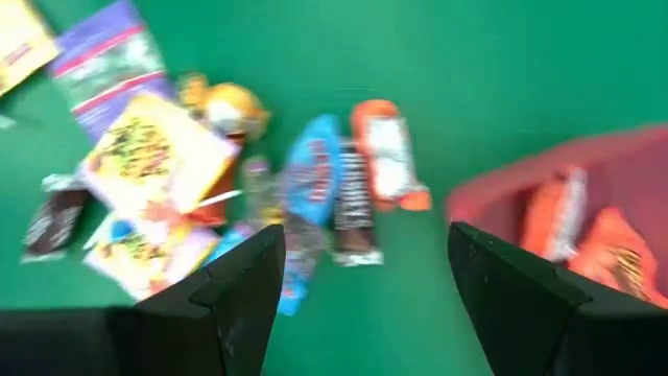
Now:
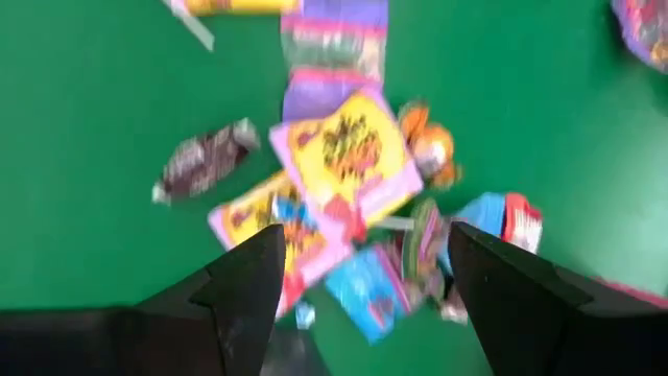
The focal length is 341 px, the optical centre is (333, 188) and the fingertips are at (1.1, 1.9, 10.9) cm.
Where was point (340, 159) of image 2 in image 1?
[133, 166]
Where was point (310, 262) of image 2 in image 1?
[173, 263]
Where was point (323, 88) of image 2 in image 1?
[106, 109]
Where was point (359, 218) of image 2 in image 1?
[174, 209]
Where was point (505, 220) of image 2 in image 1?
[354, 135]
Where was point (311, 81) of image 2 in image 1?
[94, 109]
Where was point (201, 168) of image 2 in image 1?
[54, 225]
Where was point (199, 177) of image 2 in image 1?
[55, 232]
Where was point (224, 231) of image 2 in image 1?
[102, 263]
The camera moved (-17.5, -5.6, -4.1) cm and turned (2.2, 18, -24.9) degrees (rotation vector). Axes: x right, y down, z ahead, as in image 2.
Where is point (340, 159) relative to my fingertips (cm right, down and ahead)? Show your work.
In image 1: (133, 166)
Lens distortion: small
With the camera's turn undone = (133, 166) rotated by (-2.2, -18, 24.9) degrees = (-7, 43)
Parallax in x = -7 - 340 = -347 px
Pixels from centre = -7 - 333 = -340 px
Depth = (focal length * move right - pixels from centre * move ahead) / parallax = (341 * (-17.5) - (-340) * (-4.1)) / (-347) = (-5967.5 - 1394) / (-347) = -7361.5 / (-347) = 21.2 cm
Right of the camera = (x - centre x) * depth / focal length = (340 - 333) * 21.2 / 341 = 0.4 cm
Down from the camera = (y - centre y) * depth / focal length = (159 - 188) * 21.2 / 341 = -1.8 cm
Offset = (right, down, depth) - fingertips = (0.4, -1.8, 21.2) - (1.1, 1.9, 10.9) = (-0.7, -3.7, 10.3) cm
If I closed now, would that point be between the fingertips? no
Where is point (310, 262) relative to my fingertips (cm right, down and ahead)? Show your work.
In image 1: (173, 263)
Lens distortion: small
With the camera's turn undone = (173, 263) rotated by (-2.2, -18, 24.9) degrees = (-12, 176)
Parallax in x = -12 - 310 = -322 px
Pixels from centre = -12 - 333 = -345 px
Depth = (focal length * move right - pixels from centre * move ahead) / parallax = (341 * (-17.5) - (-345) * (-4.1)) / (-322) = (-5967.5 - 1414.5) / (-322) = -7382 / (-322) = 22.9 cm
Right of the camera = (x - centre x) * depth / focal length = (310 - 333) * 22.9 / 341 = -1.5 cm
Down from the camera = (y - centre y) * depth / focal length = (262 - 188) * 22.9 / 341 = 5.0 cm
Offset = (right, down, depth) - fingertips = (-1.5, 5.0, 22.9) - (1.1, 1.9, 10.9) = (-2.6, 3.1, 12.0) cm
If I closed now, would that point be between the fingertips? no
